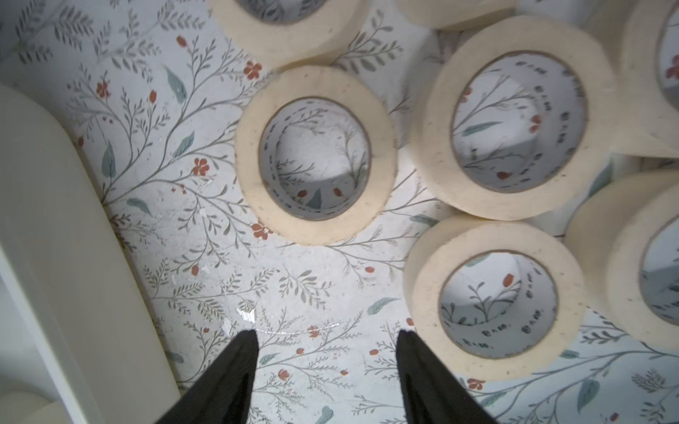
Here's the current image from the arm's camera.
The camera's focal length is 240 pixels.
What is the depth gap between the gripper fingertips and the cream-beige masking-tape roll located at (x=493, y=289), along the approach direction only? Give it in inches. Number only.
3.8
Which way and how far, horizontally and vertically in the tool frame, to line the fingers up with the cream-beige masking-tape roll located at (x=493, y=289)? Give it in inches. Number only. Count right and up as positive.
[+5.7, -2.6]
